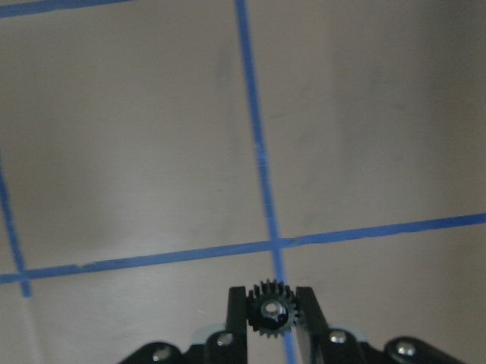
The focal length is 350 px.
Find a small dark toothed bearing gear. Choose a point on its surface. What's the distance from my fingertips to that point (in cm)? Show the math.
Where the fingertips would meet: pixel (270, 309), depth ≈ 16.0 cm
Small dark toothed bearing gear: pixel (272, 302), depth ≈ 13.8 cm
Ahead = object depth - fingertip depth = 13.8 - 16.0 = -2.2 cm
Right of the fingertips ≈ -0.1 cm
Down from the fingertips ≈ -1.0 cm
Distance = sqrt(ahead^2 + right^2 + down^2) = sqrt((-2.2)^2 + (-0.1)^2 + (-1.0)^2) = 2.4 cm
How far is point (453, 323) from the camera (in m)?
0.35
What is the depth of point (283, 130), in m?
0.32
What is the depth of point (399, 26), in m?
0.31
